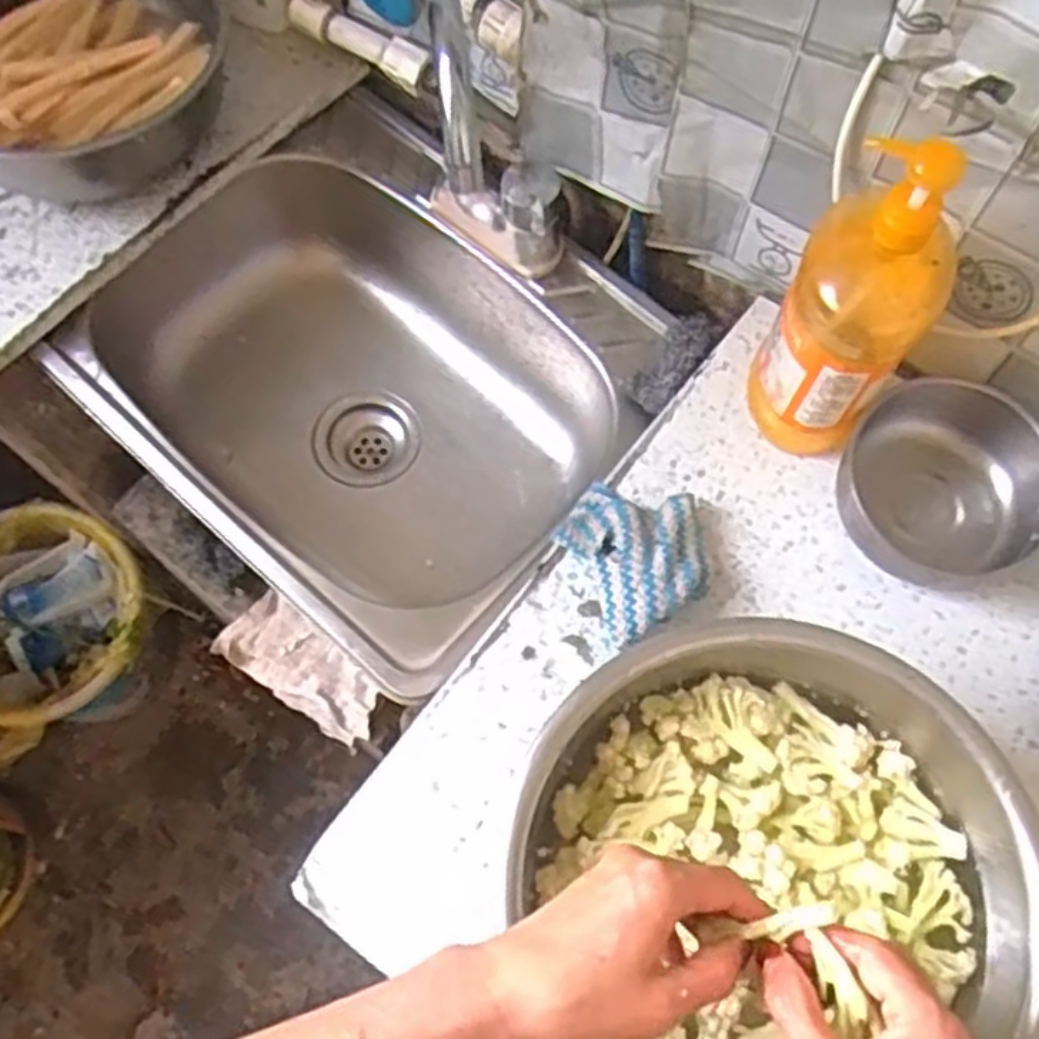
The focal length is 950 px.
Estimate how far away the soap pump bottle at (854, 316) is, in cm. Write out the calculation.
Edges: (944, 139), (787, 452)
Real size ~ 24.1 cm
Size in pixels = sqrt((944 - 787)**2 + (452 - 139)**2) = 350 px
Depth = focal length * real size / size in pixels = 950 * 24.1 / 350 = 65.4 cm
